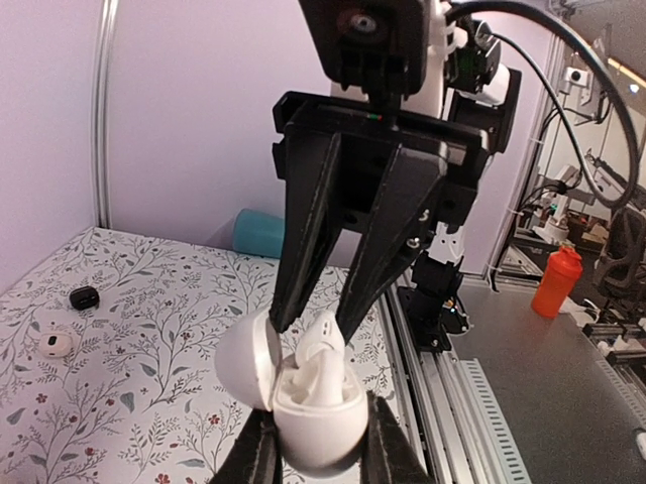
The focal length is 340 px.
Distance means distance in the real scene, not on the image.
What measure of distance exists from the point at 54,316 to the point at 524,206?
1003 millimetres

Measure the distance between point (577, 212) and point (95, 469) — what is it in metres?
4.80

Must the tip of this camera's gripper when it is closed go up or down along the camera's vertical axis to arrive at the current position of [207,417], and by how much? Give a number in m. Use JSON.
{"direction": "down", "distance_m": 0.168}

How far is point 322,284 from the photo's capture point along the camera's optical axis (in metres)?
0.69

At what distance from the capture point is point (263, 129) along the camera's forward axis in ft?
2.31

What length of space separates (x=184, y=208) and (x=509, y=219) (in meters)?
0.79

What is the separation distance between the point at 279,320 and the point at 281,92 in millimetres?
648

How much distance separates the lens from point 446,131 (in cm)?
13.8

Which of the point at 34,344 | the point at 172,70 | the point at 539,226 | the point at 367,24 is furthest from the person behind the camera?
the point at 539,226

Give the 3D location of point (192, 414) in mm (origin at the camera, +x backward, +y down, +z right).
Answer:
(-364, 217, -156)

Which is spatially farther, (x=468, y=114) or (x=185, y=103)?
(x=185, y=103)

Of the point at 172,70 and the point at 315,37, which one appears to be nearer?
the point at 315,37

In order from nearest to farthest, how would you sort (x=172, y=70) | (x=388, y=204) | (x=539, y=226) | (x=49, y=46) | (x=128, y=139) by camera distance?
(x=388, y=204)
(x=49, y=46)
(x=172, y=70)
(x=128, y=139)
(x=539, y=226)

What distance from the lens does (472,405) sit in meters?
0.44

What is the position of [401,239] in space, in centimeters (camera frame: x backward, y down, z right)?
(-12.3, 0.1, 3.0)

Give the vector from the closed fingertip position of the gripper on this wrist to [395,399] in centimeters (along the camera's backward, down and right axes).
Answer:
(-35.0, 17.9, 10.6)

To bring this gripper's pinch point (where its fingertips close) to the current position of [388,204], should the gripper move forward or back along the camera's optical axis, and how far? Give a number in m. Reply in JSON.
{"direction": "forward", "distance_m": 0.030}

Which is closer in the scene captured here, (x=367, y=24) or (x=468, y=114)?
(x=367, y=24)

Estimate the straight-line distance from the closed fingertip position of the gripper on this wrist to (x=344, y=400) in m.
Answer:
0.02

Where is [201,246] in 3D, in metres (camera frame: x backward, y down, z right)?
(-0.755, 0.021, -0.271)

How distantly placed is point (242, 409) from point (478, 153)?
394mm

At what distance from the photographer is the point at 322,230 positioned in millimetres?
143

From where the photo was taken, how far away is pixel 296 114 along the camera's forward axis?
14.6cm

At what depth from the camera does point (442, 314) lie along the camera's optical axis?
624 millimetres

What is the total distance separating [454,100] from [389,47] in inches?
16.29

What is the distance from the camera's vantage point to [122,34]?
605mm

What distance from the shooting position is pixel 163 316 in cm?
51.9
